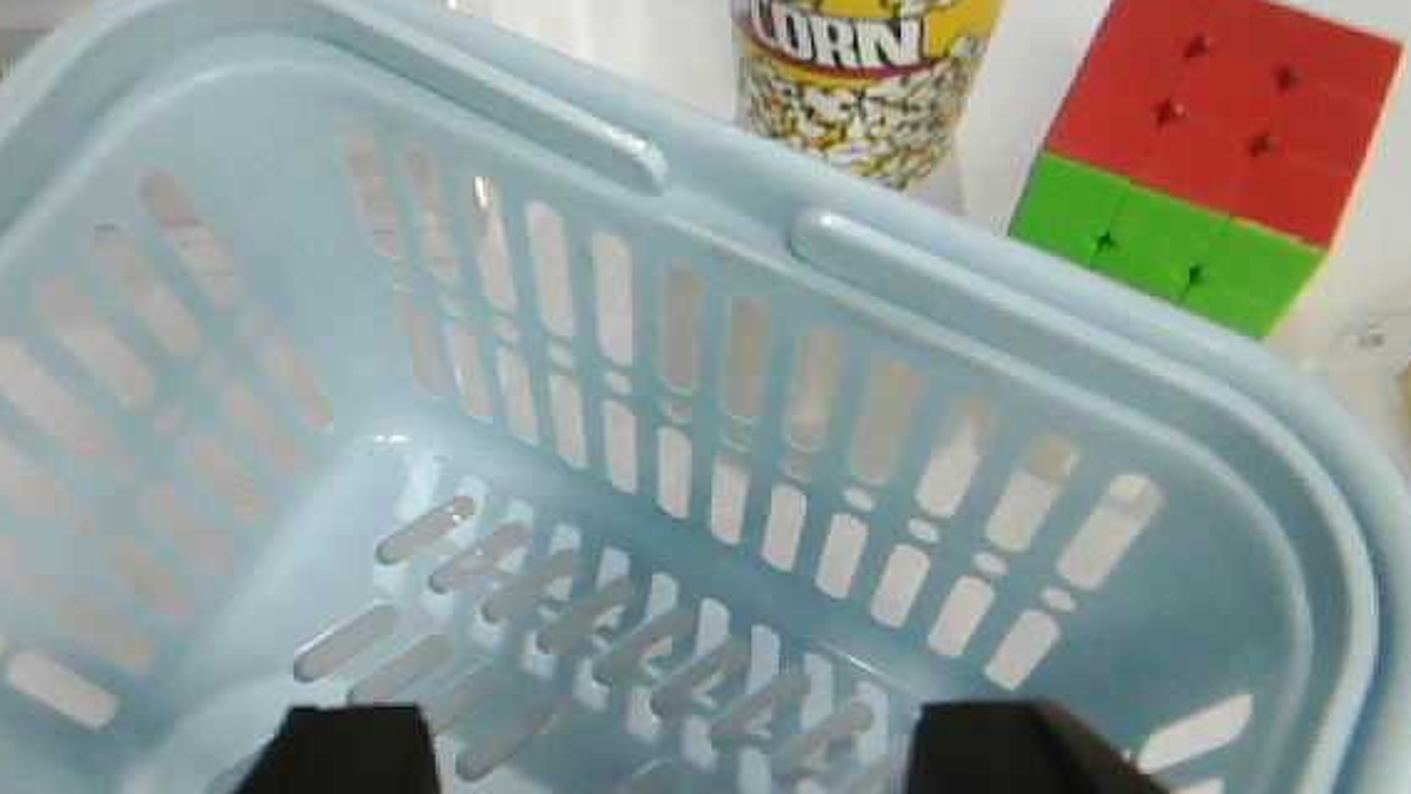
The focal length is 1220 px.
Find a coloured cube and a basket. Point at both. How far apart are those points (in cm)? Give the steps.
Coloured cube: at (1195, 170), depth ≈ 36.9 cm
Basket: at (329, 347), depth ≈ 38.6 cm
Difference across the image ≈ 26.8 cm
Depth difference = 38.6 − 36.9 = 1.7 cm
Distance = √(difference across the image² + depth difference²) = √(26.8² + 1.7²) = 26.9 cm
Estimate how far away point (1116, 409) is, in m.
0.25
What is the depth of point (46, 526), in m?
0.32
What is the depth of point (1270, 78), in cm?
38.2
